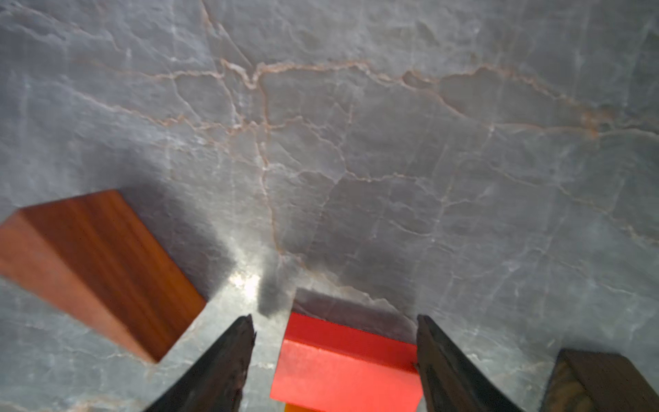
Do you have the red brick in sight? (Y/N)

Y

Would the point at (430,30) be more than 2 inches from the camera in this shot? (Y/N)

Y

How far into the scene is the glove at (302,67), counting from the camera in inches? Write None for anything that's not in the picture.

None

